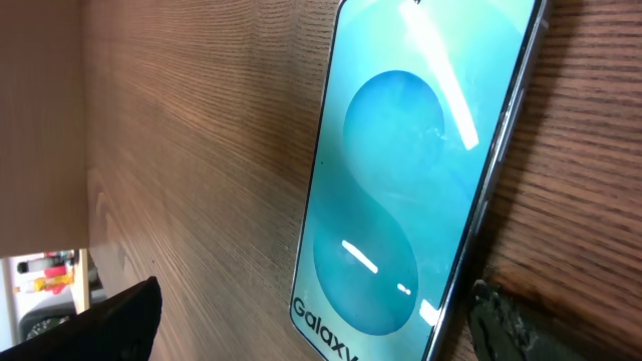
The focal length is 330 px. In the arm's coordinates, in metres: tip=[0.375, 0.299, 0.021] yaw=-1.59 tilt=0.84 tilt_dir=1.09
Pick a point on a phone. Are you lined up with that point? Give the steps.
Phone: pixel (433, 58)
Where the gripper would land, going straight down: (371, 275)
Gap right in the picture ≈ 0.021 m
Gap up in the picture ≈ 0.069 m
Picture right, in the arm's axes = (cos(yaw), sin(yaw)) = (cos(-1.59), sin(-1.59)) = (-0.019, -1.000)
Picture up, in the arm's axes = (-sin(yaw), cos(yaw)) = (1.000, -0.019)
Move = gap right × picture right + gap up × picture up = 0.021 × (-0.019, -1.000) + 0.069 × (1.000, -0.019) = (0.069, -0.022) m
New position = tip + move = (0.375, 0.299) + (0.069, -0.022) = (0.444, 0.277) m
Length of the move = √(0.069² + (-0.022)²) = 0.072 m
Lined up (within 0.02 m)? 0.072 ≥ 0.02, so no
